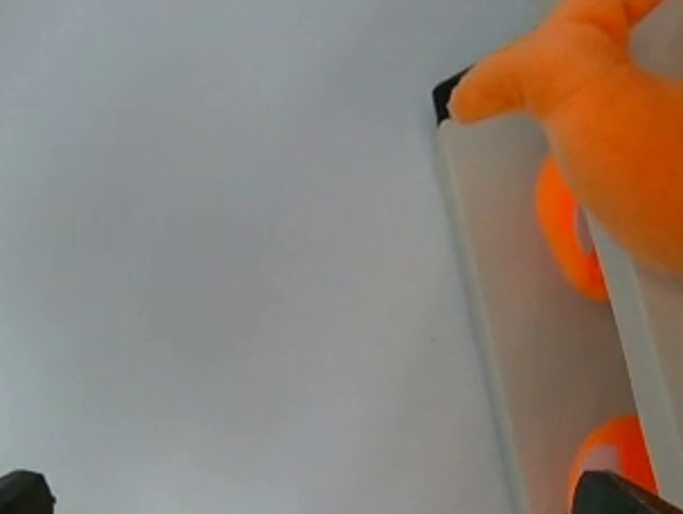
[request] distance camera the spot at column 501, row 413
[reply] 0.477m
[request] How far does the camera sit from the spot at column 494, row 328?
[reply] 0.481m
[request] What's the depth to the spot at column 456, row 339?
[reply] 0.506m
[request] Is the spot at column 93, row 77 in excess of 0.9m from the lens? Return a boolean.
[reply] false
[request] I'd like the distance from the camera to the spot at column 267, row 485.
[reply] 0.479m
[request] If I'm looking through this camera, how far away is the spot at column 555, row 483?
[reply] 0.459m
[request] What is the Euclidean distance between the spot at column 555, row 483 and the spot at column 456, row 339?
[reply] 0.099m
